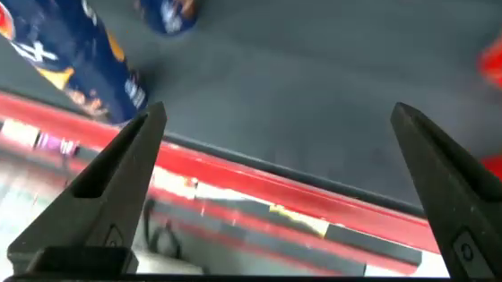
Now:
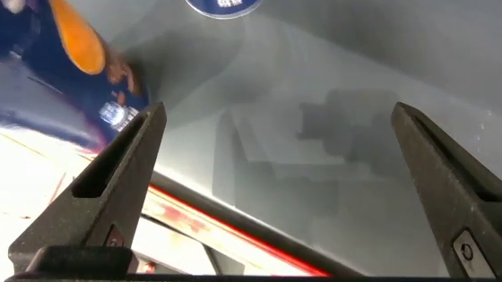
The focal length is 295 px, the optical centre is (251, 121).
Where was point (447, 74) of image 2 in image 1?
[315, 49]
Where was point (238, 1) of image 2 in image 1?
[181, 25]
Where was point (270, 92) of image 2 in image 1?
[206, 74]
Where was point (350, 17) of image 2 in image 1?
[252, 27]
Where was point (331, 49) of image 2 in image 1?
[242, 46]
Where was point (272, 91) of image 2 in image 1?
[207, 73]
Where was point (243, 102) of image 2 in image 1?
[190, 81]
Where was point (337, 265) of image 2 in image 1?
[253, 161]
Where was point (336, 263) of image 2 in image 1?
[252, 160]
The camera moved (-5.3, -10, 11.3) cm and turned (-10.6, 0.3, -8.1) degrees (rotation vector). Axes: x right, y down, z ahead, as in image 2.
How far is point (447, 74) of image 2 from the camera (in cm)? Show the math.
In image 1: (315, 49)
Lens distortion: small
Corrected for the turn = (315, 49) rotated by (10.6, -0.3, 8.1) degrees = (331, -1)
Disparity in x = 331 - 447 = -116 px
Pixels from centre = 331 - 251 = 80 px
Depth = (focal length * move right - pixels from centre * move ahead) / disparity = (295 * (-5.3) - 80 * 11.3) / (-116) = (-1563.5 - 904) / (-116) = -2467.5 / (-116) = 21.3 cm
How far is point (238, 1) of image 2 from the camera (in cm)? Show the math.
In image 1: (181, 25)
Lens distortion: small
Corrected for the turn = (181, 25) rotated by (10.6, -0.3, 8.1) degrees = (193, -50)
Disparity in y = -50 - 1 = -51 px
Pixels from centre = -50 - 121 = -171 px
Depth = (focal length * move down - pixels from centre * move ahead) / disparity = (295 * (-10) - (-171) * 11.3) / (-51) = (-2950 - (-1932.3)) / (-51) = -1017.7 / (-51) = 20.0 cm
